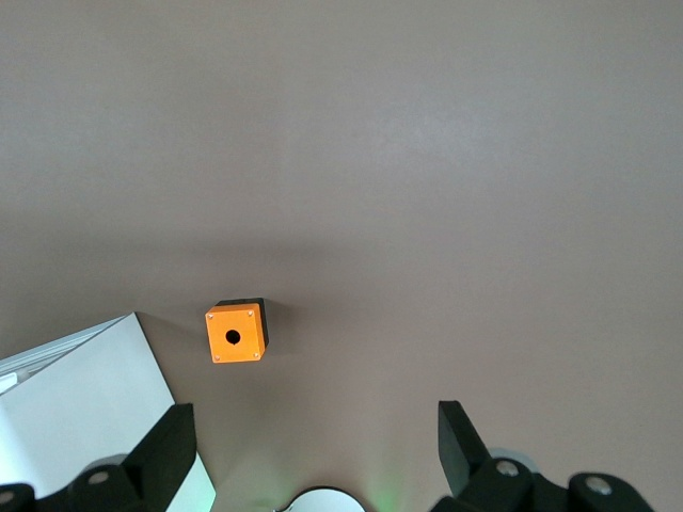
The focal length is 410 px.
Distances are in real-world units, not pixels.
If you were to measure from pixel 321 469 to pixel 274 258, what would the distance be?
1.224 ft

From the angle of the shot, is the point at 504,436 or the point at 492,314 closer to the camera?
the point at 492,314

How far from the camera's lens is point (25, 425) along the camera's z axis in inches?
15.84

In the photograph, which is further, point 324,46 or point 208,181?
point 208,181

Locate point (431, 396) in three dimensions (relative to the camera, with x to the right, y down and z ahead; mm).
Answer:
(141, 224, 665)

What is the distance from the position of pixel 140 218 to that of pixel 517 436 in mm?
693

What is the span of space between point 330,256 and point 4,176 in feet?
1.654

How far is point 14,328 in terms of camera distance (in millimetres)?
664

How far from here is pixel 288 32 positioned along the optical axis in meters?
0.565

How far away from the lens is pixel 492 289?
626 millimetres

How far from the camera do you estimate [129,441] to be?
53.6cm

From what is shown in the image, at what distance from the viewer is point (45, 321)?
66.0 cm

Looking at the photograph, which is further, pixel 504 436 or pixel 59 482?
pixel 504 436

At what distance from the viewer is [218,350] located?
1.967 ft

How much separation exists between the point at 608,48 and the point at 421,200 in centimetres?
32.1

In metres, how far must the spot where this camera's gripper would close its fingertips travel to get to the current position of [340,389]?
0.527

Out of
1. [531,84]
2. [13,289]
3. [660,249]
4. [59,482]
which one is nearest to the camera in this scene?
[59,482]

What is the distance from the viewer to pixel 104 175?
0.613 m

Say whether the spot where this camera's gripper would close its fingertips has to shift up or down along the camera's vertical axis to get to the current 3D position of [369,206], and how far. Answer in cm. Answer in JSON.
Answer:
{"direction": "up", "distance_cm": 13.5}

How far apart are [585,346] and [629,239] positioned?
0.174 meters

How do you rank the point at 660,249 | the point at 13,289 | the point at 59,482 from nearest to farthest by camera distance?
the point at 59,482
the point at 660,249
the point at 13,289

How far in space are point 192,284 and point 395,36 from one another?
46.7 centimetres

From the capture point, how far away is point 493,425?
671mm

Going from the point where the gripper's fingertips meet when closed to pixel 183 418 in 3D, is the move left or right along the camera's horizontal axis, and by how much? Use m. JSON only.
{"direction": "left", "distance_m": 0.043}

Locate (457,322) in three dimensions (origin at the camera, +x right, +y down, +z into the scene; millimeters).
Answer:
(175, 101, 639)

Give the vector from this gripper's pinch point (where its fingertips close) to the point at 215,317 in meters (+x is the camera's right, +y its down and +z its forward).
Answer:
(-0.173, 0.025, 0.425)

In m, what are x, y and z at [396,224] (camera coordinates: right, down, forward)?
(0.077, -0.049, 0.612)
